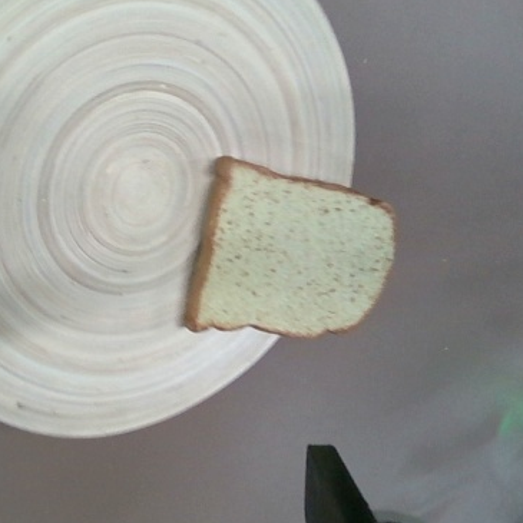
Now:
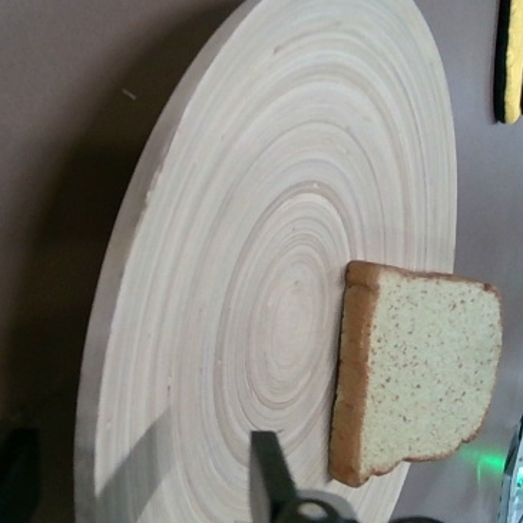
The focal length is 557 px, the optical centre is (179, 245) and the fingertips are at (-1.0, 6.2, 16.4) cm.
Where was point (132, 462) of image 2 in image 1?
out of view
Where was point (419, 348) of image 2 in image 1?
[276, 239]
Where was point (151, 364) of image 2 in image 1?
out of view
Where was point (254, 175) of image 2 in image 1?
[70, 69]
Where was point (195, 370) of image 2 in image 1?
[12, 198]
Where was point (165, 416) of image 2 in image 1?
out of view
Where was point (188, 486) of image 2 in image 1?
[4, 272]
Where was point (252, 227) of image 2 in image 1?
[78, 108]
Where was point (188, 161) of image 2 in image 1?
out of view
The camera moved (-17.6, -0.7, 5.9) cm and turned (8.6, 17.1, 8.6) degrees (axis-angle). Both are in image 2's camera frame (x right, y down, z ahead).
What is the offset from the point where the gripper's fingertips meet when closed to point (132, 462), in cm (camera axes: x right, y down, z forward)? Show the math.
Same point in image 1: out of view, so can't triangulate
Depth by eye ≈ 15.6 cm
Right of the camera = (x - centre x) · depth / focal length = (132 - 179) · 15.6 / 557 = -1.3 cm
Down from the camera = (y - centre y) · depth / focal length = (462 - 245) · 15.6 / 557 = 6.1 cm
Offset = (right, down, depth) - fingertips = (-1.3, 6.1, 15.6) - (-1.0, 6.2, 16.4) = (-0.3, -0.1, -0.8) cm
Between the fingers? yes
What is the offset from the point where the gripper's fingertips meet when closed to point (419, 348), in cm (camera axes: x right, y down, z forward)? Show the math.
Same point in image 1: (276, 239)
Lens distortion: small
With the camera's turn undone = (276, 239) rotated by (-8.6, -17.1, -8.6) degrees = (113, 321)
Disparity in x = 113 - 419 = -306 px
Pixels from centre = 113 - 179 = -66 px
Depth = (focal length · move right - pixels from centre · move ahead) / disparity = (557 · (-17.6) - (-66) · 5.9) / (-306) = (-9803.2 - (-389.4)) / (-306) = -9413.8 / (-306) = 30.8 cm
Right of the camera ≈ 13.4 cm
Down from the camera ≈ 5.8 cm
Offset = (right, down, depth) - fingertips = (13.4, 5.8, 30.8) - (-1.0, 6.2, 16.4) = (14.4, -0.4, 14.4) cm
Between the fingers? no
